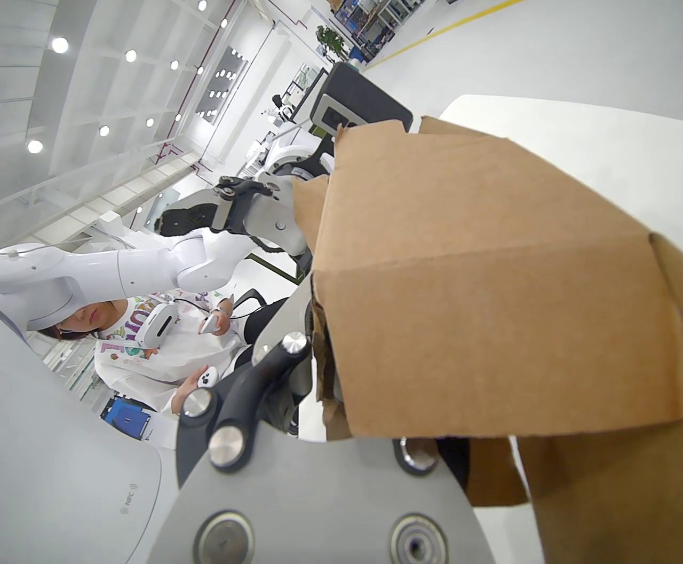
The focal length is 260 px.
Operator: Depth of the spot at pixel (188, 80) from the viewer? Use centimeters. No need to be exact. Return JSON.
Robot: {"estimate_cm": 526}
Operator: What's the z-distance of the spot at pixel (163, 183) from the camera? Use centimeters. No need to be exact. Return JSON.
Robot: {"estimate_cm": 544}
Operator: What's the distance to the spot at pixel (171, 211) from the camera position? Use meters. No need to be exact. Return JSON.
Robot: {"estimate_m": 0.15}
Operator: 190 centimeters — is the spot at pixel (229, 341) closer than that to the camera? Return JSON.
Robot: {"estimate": true}
